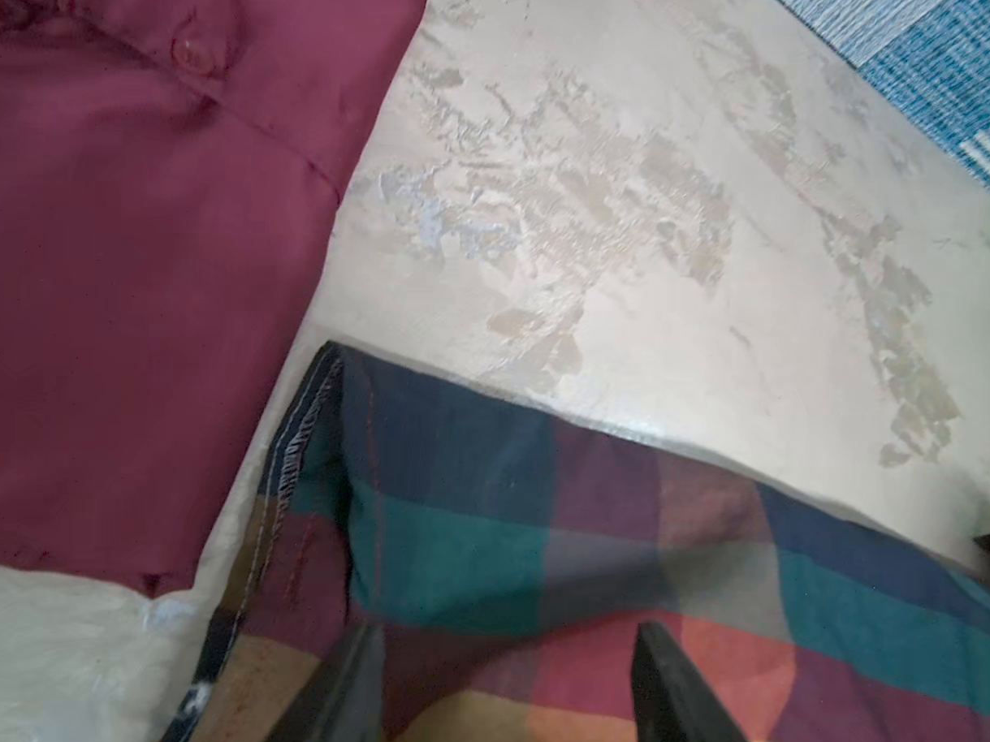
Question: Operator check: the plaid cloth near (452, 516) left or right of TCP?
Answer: left

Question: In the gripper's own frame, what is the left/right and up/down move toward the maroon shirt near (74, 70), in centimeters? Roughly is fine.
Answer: left by 13 cm and up by 8 cm

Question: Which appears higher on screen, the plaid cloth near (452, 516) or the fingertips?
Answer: the plaid cloth near (452, 516)

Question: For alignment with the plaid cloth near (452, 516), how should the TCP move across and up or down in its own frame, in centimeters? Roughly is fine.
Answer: left by 2 cm and down by 5 cm

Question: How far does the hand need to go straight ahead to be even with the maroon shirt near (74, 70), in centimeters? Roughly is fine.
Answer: 12 cm

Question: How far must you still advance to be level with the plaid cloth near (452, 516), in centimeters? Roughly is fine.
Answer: 8 cm

